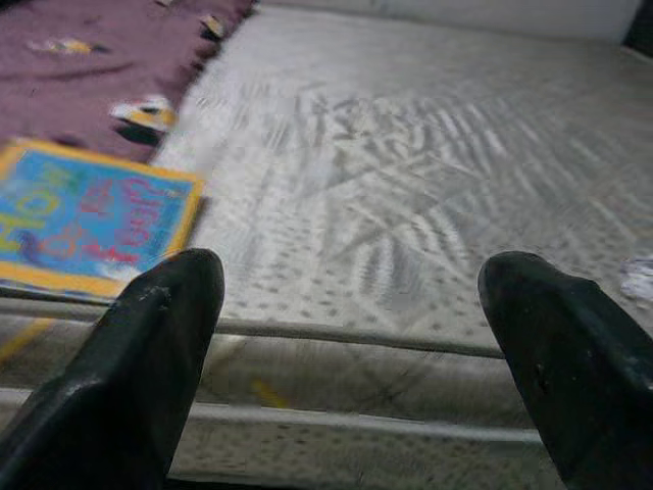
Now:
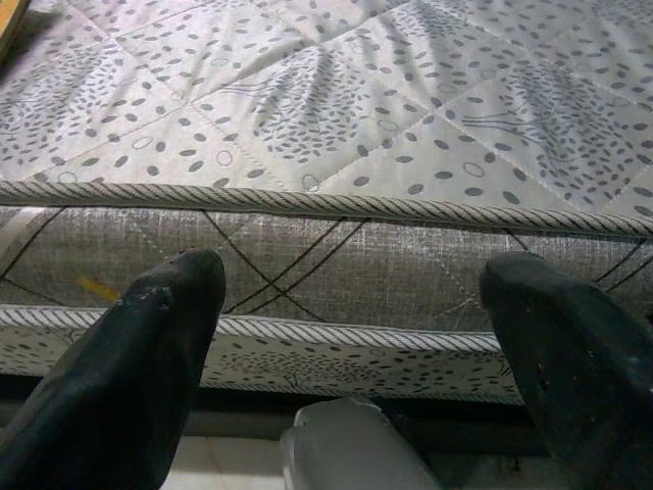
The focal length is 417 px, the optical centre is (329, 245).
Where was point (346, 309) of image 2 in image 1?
[429, 411]
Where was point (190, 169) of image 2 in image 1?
[329, 314]
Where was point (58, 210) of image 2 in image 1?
[251, 338]
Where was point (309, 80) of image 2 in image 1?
[389, 257]
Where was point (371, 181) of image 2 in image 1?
[442, 327]
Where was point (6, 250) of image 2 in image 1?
[210, 363]
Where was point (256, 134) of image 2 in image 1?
[365, 293]
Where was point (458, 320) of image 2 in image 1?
[498, 418]
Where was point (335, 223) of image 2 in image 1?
[426, 353]
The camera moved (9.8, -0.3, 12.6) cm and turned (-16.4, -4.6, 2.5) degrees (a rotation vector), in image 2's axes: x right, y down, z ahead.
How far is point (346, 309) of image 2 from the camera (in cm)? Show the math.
In image 1: (429, 411)
Lens distortion: small
With the camera's turn undone = (429, 411) rotated by (16.4, 4.6, -2.5) degrees = (462, 281)
Shift in x = 462 - 346 = 116 px
Pixels from centre = 462 - 329 = 133 px
Depth = (focal length × move right - pixels from centre × move ahead) / shift = (417 × 9.8 - 133 × 12.6) / 116 = (4086.6 - 1675.8) / 116 = 2410.8 / 116 = 20.8 cm
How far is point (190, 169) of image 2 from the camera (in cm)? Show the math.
In image 1: (329, 314)
Lens distortion: small
With the camera's turn undone = (329, 314) rotated by (16.4, 4.6, -2.5) degrees = (363, 193)
Shift in x = 363 - 190 = 173 px
Pixels from centre = 363 - 329 = 34 px
Depth = (focal length × move right - pixels from centre × move ahead) / shift = (417 × 9.8 - 34 × 12.6) / 173 = (4086.6 - 428.4) / 173 = 3658.2 / 173 = 21.1 cm
